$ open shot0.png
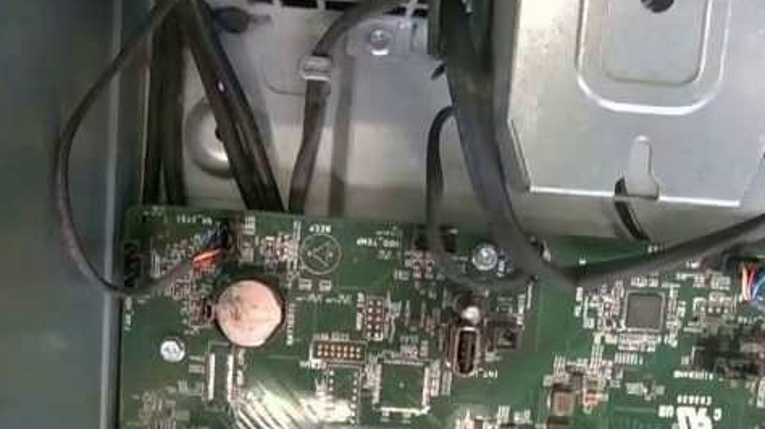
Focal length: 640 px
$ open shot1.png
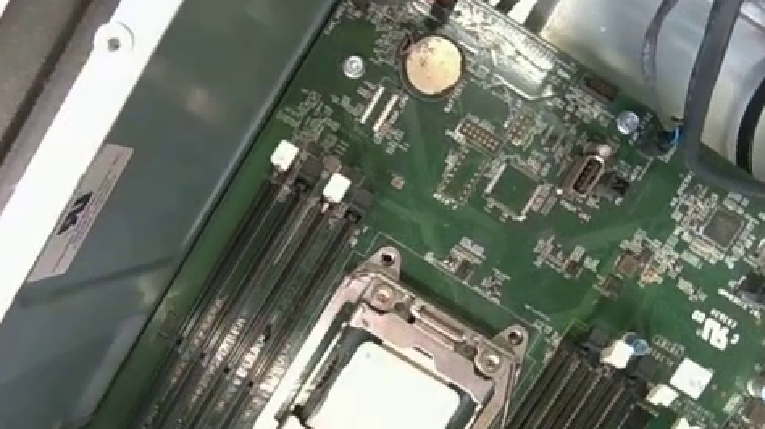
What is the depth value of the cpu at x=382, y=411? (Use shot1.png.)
Around 9 inches.
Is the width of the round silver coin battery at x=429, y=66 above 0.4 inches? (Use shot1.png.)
yes
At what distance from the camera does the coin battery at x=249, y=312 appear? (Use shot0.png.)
Looks like 8 inches.
